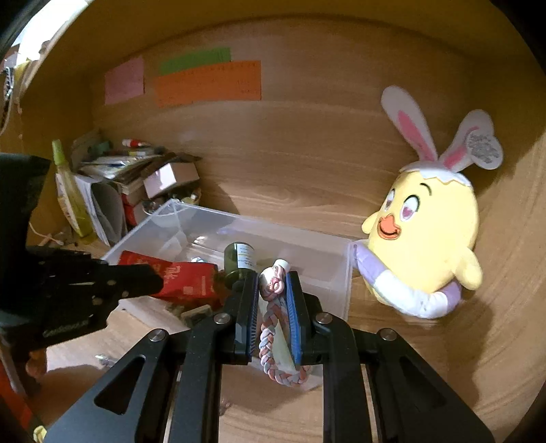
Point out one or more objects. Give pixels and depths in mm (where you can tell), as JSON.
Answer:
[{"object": "clear plastic bin", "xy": [314, 259]}, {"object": "yellow bunny-eared plush", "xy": [422, 231], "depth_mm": 164}]

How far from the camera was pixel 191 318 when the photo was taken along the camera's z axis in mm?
197

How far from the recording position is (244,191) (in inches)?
14.25

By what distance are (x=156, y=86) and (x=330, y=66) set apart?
0.300 metres

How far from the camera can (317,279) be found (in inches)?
10.87

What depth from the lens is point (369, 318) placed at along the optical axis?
223mm

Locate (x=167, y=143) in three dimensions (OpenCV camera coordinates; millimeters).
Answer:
(-195, -158, 348)

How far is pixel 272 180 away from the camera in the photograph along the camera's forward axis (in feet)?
1.103

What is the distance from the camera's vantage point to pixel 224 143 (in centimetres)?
32.2

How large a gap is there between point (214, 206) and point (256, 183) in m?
0.102

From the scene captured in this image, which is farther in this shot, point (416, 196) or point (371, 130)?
point (371, 130)

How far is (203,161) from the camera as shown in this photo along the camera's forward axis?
0.350 metres

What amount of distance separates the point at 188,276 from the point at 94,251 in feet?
0.816

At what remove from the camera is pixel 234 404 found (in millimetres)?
144

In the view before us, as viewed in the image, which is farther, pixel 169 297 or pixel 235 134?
pixel 235 134

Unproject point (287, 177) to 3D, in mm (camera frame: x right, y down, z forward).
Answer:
(29, -77, 326)

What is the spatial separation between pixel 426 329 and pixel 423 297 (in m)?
0.102

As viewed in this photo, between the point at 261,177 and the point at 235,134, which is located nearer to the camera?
the point at 235,134
